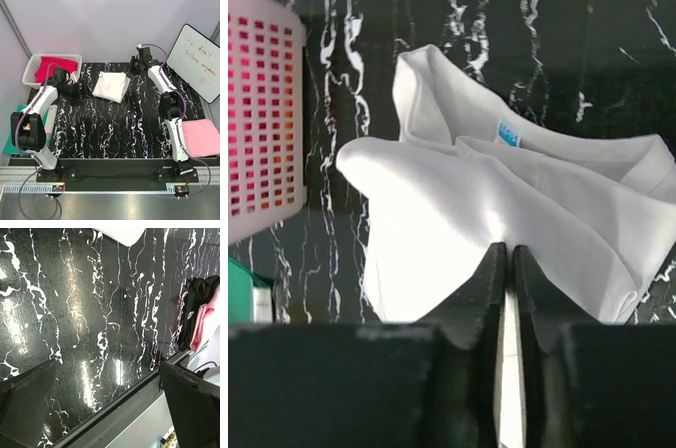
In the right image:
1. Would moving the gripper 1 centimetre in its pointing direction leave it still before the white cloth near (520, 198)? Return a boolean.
True
